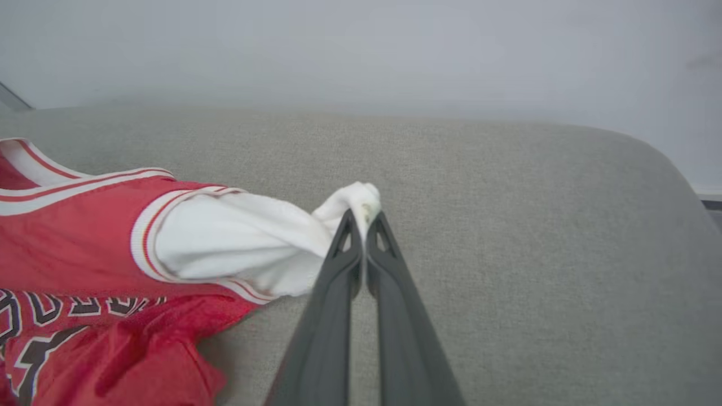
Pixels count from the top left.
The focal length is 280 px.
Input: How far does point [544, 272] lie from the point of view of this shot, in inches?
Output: It's 8.9 inches away.
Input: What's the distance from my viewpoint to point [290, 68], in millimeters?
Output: Approximately 469 millimeters.
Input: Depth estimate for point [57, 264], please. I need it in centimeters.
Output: Close to 15.7 centimeters.
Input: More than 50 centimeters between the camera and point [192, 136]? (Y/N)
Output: N
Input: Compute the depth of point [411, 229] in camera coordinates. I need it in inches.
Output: It's 9.8 inches away.
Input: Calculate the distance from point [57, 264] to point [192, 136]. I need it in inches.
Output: Around 9.0 inches, point to point.
